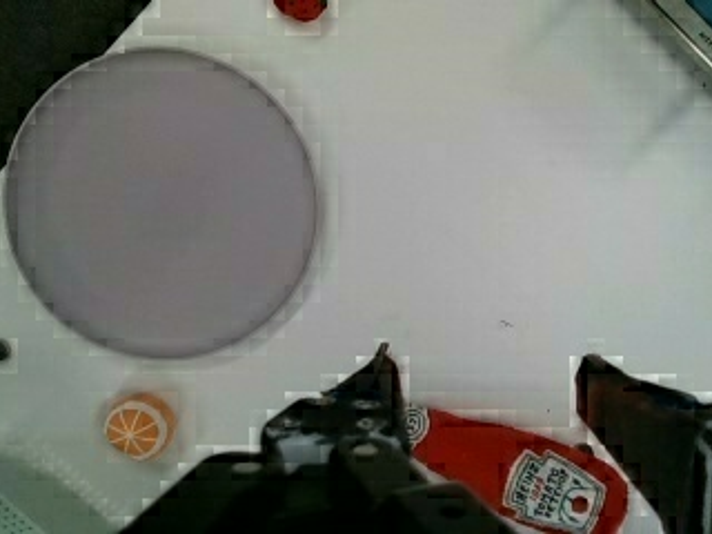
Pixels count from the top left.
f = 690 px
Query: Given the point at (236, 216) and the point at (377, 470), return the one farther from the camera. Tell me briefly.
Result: The point at (236, 216), I'd say.
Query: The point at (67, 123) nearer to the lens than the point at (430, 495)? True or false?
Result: false
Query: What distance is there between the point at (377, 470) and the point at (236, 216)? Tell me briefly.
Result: Somewhere around 429 mm.
